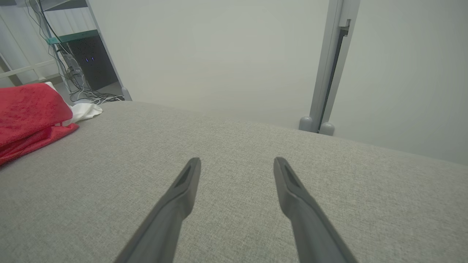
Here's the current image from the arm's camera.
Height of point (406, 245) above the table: 0.0 centimetres
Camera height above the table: 14.8 centimetres
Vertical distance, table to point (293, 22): 15.0 centimetres
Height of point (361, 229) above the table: 0.0 centimetres
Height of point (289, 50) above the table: 8.5 centimetres
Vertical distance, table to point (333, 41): 10.8 centimetres
